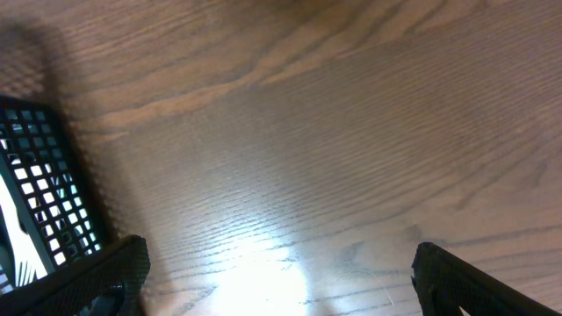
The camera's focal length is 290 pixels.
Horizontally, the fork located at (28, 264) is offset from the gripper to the left.
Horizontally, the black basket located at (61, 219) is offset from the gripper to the left.
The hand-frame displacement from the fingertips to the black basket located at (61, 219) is 18.6 centimetres to the left, 7.8 centimetres down and 12.4 centimetres forward.
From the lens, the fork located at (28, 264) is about 29.3 centimetres away.
